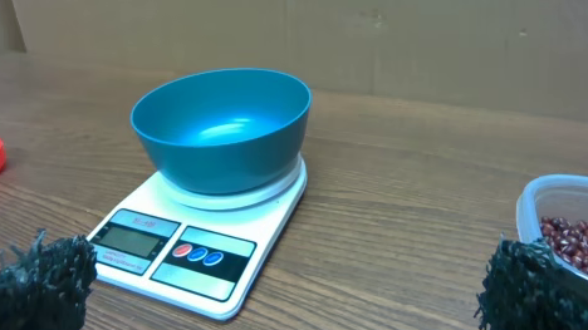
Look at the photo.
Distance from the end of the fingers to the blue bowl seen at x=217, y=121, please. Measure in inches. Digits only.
15.0
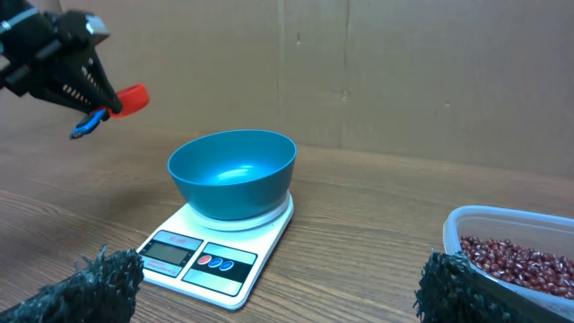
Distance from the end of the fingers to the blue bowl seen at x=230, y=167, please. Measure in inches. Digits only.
14.9
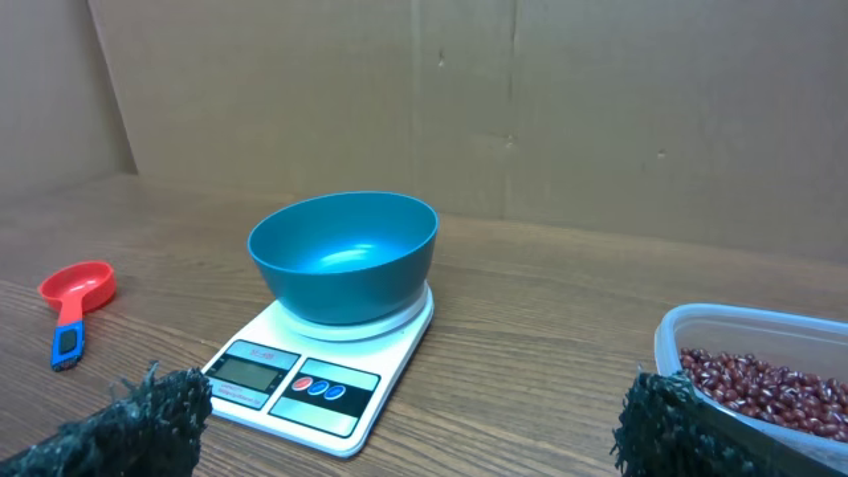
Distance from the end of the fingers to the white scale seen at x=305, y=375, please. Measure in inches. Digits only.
10.5
